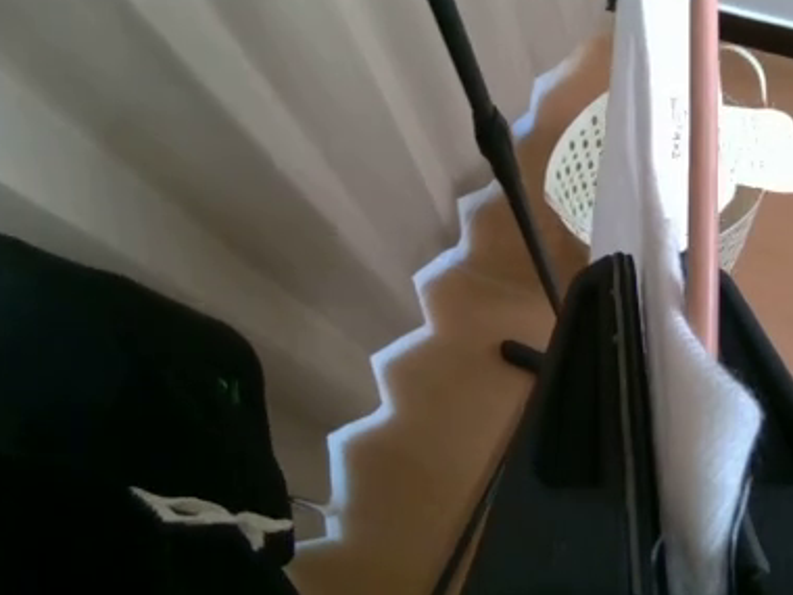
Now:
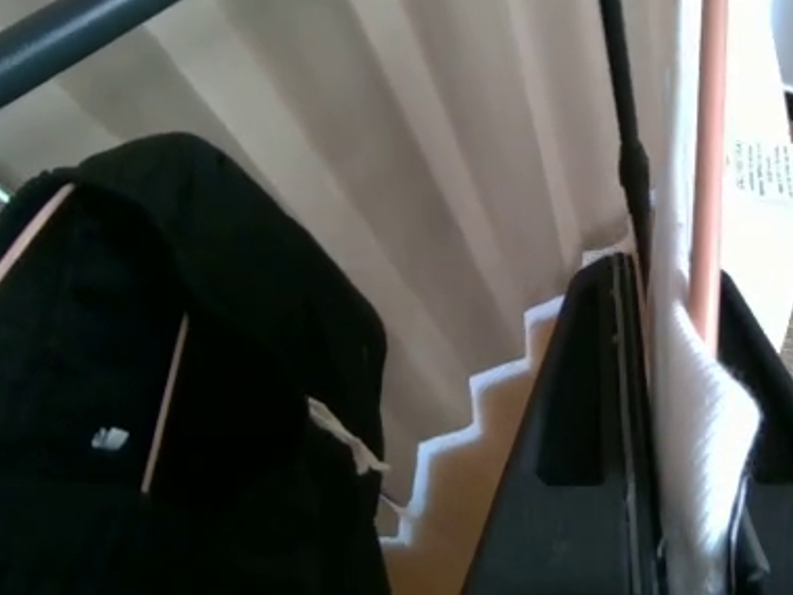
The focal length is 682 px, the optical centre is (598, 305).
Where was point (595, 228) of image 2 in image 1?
[464, 174]
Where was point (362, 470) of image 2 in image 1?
[258, 545]
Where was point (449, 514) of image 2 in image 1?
[377, 500]
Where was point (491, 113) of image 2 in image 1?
[318, 77]
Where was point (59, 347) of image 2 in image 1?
out of view
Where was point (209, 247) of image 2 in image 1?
out of view
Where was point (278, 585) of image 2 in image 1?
out of view
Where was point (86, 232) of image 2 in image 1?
out of view
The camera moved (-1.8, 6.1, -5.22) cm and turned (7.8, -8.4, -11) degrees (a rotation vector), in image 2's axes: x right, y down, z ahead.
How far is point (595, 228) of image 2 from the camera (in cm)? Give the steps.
Same point in image 1: (464, 174)
Lens distortion: small
Without the rotation = (464, 174) rotated by (-7.8, 8.4, 11) degrees = (584, 256)
Shift in y = 256 − 228 = 28 px
Pixels from centre = 256 − 305 = -49 px
Depth = (focal length × move down − pixels from centre × move ahead) ÷ shift = (682 × 6.1 − (-49) × (-5.22)) ÷ 28 = (4160.2 − 255.78) ÷ 28 = 3904.42 ÷ 28 = 139.4 cm
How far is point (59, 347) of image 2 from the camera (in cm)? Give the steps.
Same point in image 1: out of view, so can't triangulate
Estimated depth ≈ 36.0 cm
